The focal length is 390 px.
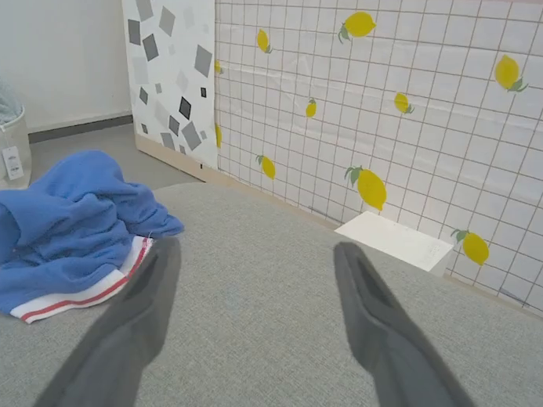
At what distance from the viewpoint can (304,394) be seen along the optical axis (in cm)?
23.2

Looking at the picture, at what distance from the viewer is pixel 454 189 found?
77.3 cm

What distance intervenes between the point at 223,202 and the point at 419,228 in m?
0.53

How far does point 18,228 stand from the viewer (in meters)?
0.29

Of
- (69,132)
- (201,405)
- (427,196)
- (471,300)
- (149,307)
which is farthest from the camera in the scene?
(69,132)

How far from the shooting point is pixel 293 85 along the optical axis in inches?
37.62

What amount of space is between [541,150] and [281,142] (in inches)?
22.21

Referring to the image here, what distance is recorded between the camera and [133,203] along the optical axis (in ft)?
1.19

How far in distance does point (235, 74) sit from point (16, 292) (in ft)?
2.96

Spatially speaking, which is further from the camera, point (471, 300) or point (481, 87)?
point (481, 87)

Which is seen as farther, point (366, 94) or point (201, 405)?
point (366, 94)

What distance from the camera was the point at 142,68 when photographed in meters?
1.36

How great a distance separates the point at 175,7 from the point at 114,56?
2.423ft

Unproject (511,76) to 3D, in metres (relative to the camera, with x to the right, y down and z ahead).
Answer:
(0.391, -0.208, 0.659)

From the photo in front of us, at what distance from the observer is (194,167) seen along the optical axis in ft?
4.38

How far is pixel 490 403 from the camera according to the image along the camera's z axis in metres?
0.24

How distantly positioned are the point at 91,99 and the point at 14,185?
2.282 ft

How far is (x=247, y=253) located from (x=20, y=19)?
160.1cm

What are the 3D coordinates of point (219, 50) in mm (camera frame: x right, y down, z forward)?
(-149, -429, 1083)

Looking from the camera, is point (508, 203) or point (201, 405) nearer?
point (201, 405)

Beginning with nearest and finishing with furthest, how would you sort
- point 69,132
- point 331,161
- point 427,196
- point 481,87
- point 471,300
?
point 471,300, point 481,87, point 427,196, point 331,161, point 69,132

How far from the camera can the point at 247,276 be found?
0.34m

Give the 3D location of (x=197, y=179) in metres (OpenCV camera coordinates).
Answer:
(-0.265, -0.082, 1.346)
